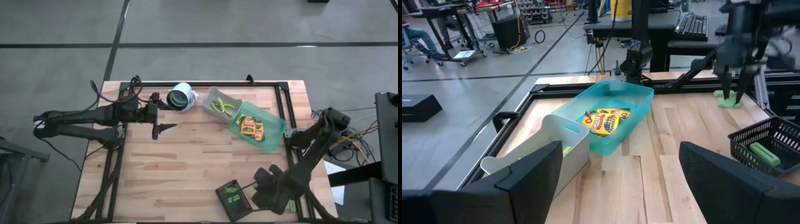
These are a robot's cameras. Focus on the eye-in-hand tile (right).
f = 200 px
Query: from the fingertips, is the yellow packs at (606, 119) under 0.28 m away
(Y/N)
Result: N
